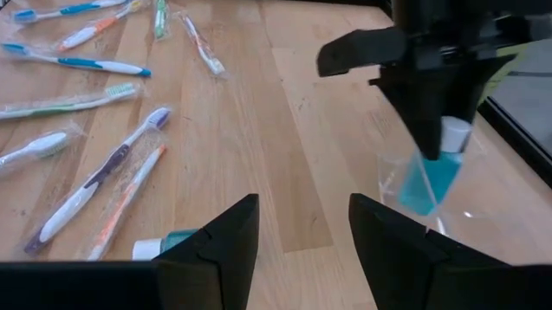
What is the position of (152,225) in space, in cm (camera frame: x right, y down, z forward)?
(-10.9, 6.2, 24.6)

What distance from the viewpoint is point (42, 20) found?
1.427ft

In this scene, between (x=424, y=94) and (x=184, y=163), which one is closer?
(x=424, y=94)

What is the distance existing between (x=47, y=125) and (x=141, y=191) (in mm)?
142

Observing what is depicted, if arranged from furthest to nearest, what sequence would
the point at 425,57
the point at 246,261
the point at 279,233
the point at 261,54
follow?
the point at 261,54 > the point at 279,233 > the point at 425,57 > the point at 246,261

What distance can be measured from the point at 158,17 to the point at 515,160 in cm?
58.2

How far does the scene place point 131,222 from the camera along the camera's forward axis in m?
0.245

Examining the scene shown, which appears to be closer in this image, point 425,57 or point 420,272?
point 420,272

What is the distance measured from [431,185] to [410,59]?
10.8cm

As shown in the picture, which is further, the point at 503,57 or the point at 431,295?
the point at 503,57

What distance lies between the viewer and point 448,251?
2.42 inches

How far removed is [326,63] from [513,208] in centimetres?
29.4

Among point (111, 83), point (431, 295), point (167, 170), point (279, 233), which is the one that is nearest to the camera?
point (431, 295)

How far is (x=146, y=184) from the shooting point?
0.893 ft

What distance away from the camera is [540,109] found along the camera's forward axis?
212.7 cm

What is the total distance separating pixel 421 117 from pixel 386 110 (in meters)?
0.206

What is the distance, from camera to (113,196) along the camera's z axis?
0.848ft

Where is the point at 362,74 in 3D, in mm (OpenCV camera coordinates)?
(143, -133, 460)

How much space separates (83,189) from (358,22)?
58.0 centimetres

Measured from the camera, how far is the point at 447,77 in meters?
0.192

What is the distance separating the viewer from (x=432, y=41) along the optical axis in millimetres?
186

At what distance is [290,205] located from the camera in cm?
27.8

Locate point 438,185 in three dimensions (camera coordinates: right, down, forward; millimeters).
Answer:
(134, 25, 229)
